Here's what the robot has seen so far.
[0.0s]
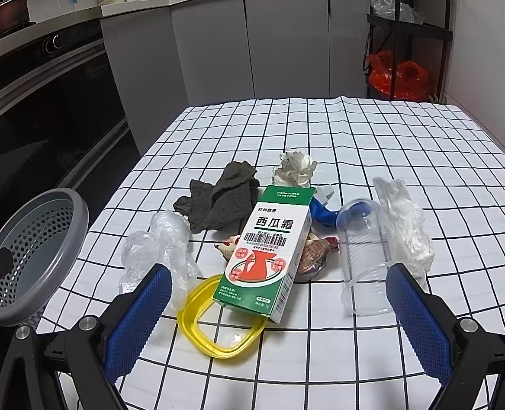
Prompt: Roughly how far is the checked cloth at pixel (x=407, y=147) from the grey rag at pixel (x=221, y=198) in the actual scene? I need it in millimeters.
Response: Around 311 mm

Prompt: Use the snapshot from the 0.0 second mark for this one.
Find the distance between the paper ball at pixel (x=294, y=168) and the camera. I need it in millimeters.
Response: Around 279 mm

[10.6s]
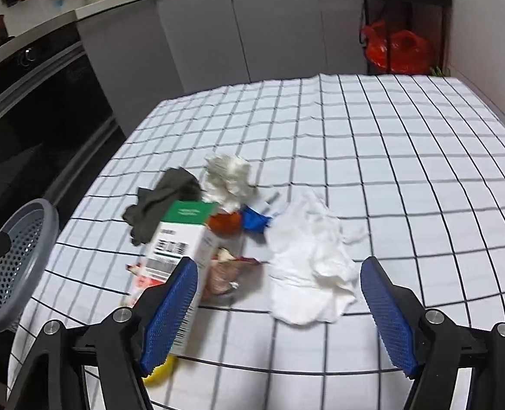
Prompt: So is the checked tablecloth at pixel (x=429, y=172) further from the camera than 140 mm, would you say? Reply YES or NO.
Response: YES

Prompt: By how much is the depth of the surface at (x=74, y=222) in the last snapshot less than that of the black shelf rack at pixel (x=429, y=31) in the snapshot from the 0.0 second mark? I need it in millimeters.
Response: 199 mm

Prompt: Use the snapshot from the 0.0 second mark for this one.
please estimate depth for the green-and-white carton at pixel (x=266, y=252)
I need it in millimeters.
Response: Around 205 mm

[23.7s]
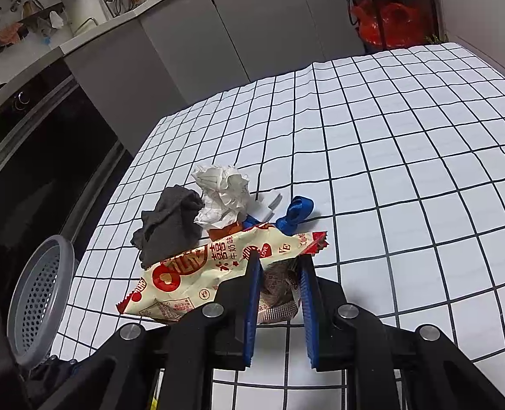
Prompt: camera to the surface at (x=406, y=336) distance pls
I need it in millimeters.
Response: Around 64 mm

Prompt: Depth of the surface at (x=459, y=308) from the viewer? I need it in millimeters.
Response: Around 128 mm

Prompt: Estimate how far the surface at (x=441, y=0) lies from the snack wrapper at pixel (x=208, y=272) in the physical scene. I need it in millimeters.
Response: Around 821 mm

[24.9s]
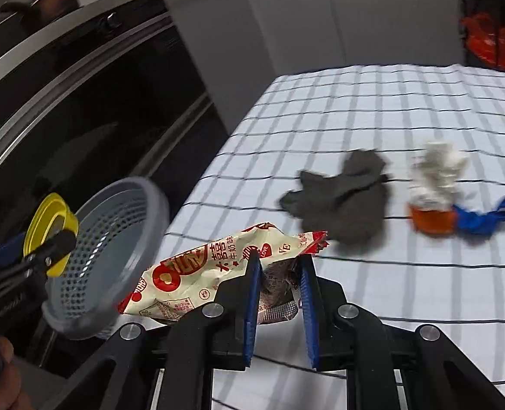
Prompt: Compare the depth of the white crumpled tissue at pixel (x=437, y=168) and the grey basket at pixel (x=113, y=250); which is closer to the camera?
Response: The white crumpled tissue

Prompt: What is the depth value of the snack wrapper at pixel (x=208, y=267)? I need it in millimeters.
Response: Around 136 mm

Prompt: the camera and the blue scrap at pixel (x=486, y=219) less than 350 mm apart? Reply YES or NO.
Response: YES

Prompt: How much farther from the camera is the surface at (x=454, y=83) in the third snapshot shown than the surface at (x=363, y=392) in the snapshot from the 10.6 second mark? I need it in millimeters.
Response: 132 mm

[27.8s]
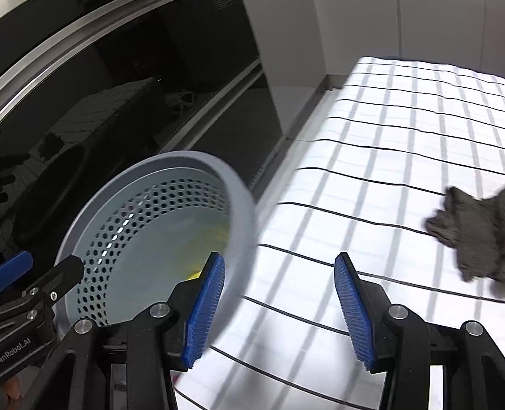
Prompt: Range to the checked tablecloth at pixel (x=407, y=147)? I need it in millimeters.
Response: Around 242 mm

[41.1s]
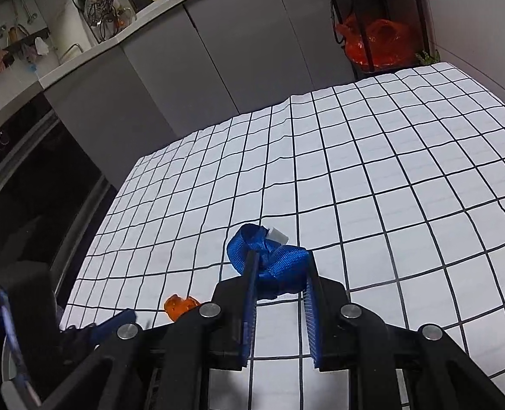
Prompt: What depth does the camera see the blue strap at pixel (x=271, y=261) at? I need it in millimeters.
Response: Around 113 mm

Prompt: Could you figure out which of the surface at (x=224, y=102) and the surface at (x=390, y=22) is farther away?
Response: The surface at (x=224, y=102)

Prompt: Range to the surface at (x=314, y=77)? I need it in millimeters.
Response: Around 975 mm

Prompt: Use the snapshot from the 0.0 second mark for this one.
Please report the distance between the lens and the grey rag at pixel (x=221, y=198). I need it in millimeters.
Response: Around 283 mm

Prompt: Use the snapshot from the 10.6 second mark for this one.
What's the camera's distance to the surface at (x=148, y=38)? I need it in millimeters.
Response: Around 906 mm

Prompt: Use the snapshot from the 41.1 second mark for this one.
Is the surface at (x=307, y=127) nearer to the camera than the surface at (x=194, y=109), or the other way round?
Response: The surface at (x=307, y=127)

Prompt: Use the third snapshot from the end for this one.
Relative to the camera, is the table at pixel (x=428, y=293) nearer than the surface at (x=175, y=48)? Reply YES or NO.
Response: YES

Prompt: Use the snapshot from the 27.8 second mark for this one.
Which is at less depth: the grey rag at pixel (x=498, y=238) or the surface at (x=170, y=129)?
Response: The grey rag at pixel (x=498, y=238)

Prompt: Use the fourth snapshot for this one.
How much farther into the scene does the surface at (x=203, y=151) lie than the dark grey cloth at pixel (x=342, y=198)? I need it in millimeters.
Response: Around 612 mm

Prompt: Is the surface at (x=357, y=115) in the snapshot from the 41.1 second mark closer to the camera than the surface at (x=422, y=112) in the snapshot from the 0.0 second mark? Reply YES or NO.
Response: YES

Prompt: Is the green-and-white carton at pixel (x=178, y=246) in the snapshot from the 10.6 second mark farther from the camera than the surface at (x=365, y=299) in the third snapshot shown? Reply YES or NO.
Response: YES

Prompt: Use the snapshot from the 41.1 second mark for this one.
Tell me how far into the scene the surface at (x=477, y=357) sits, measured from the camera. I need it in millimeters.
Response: Around 103 mm

